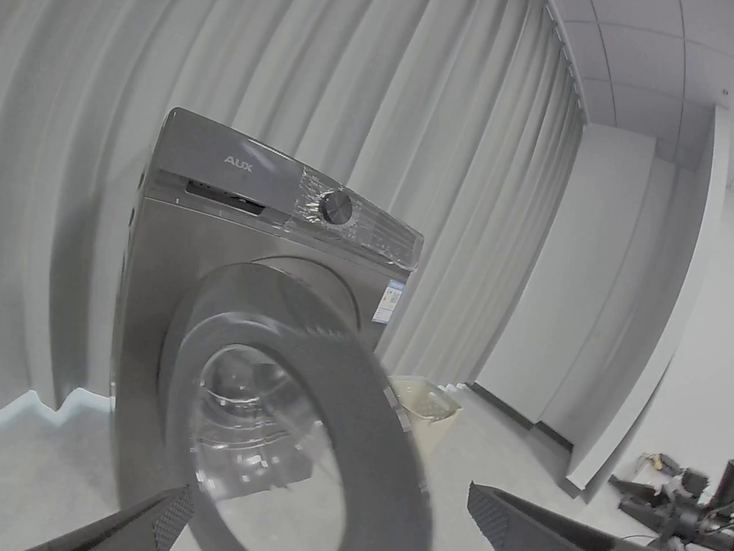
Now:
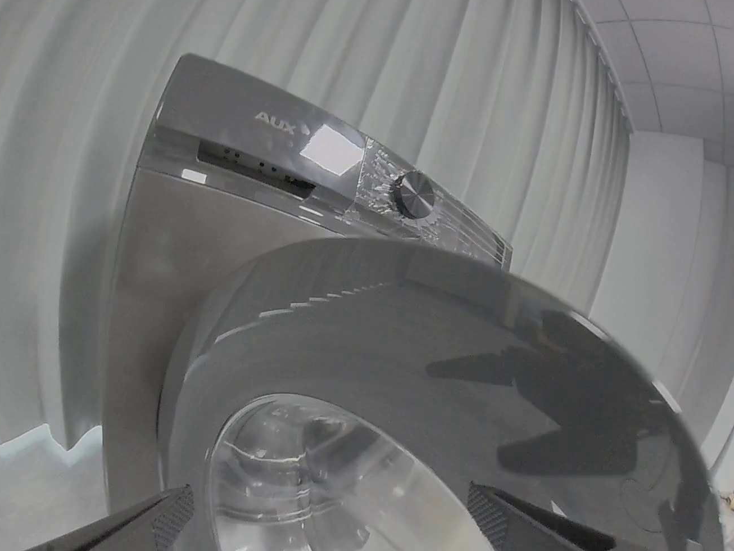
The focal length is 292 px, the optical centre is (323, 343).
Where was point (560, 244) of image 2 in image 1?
[496, 223]
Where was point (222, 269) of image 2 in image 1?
[202, 264]
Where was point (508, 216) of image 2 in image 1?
[445, 197]
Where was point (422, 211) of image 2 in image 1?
[341, 219]
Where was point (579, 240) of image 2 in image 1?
[517, 220]
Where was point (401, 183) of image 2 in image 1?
[327, 199]
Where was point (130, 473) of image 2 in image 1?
[134, 410]
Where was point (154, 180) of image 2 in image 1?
[156, 205]
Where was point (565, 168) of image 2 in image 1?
[506, 155]
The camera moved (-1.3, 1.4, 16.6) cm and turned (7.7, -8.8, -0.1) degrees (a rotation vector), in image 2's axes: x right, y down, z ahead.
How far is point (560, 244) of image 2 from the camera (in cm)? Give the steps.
In image 1: (496, 223)
Lens distortion: too large to triangulate
Depth by eye ≈ 128.1 cm
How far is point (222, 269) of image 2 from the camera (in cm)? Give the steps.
In image 1: (202, 264)
Lens distortion: too large to triangulate
Depth by eye ≈ 28.3 cm
